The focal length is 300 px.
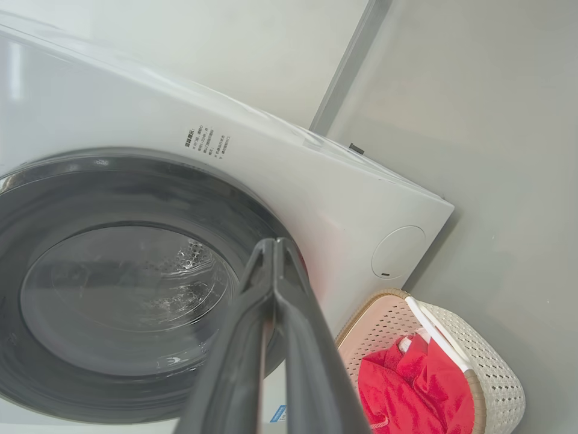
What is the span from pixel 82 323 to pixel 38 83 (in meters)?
0.347

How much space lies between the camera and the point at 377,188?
465 mm

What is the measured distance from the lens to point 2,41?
27.8 cm

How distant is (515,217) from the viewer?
453 millimetres

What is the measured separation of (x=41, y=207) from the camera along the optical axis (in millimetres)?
325

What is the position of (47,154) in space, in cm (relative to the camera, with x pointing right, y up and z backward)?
(-26.3, 6.8, -32.2)

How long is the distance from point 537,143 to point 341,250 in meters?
0.341

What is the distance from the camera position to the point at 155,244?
426mm

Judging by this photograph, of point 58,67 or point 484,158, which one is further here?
point 484,158

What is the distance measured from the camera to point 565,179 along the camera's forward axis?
40.7cm

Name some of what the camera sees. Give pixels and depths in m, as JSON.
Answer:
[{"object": "laundry basket", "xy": [494, 362], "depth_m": 0.383}]

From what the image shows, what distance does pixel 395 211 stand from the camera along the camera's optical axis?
491 millimetres

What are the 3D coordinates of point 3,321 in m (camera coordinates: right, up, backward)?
(-0.377, -0.137, -0.367)

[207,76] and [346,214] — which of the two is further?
[207,76]

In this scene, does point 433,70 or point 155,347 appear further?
point 433,70

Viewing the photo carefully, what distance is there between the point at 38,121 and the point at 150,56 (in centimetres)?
63.5

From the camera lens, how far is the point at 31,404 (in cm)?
42.4

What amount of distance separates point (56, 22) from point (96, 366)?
2.707ft
